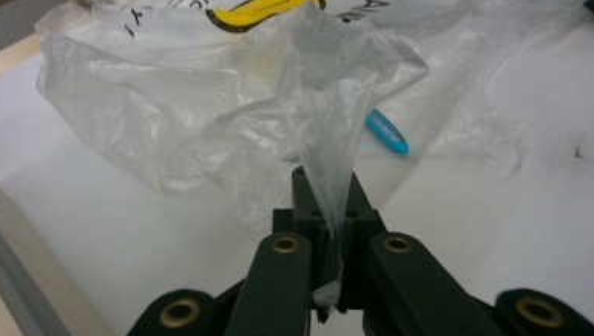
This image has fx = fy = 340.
Quick one: depth of the surface at (118, 188)?
Answer:
22.8 cm.
How far would I have to move to get from the surface at (559, 173) to the surface at (96, 167) in a straight line?
Answer:
31.1 cm.
Is the surface at (409, 141) or the surface at (442, 71) the nearer one?
Answer:
The surface at (409, 141).
The surface at (559, 173) or the surface at (489, 65), which one's closer?
Answer:
The surface at (559, 173).
Are the camera and the surface at (525, 150) separated by more than 40 cm?
Answer:
No.
the surface at (96, 167) further than 50 cm from cam
Answer:
No.
how far between the surface at (525, 150) and the surface at (442, 71)
Answer:
8.7 cm.
